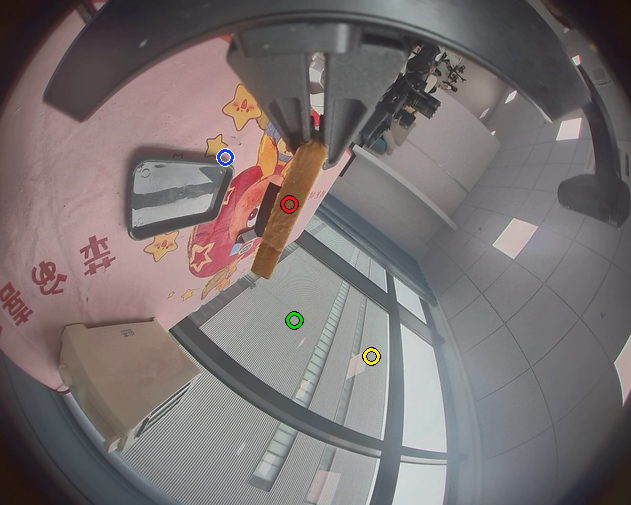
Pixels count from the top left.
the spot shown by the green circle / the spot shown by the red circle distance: 110 cm.
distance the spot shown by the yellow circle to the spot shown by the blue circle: 146 cm.
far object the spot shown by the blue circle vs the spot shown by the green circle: The spot shown by the green circle.
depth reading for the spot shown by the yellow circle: 117 cm.
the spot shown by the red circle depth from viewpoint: 7 cm.
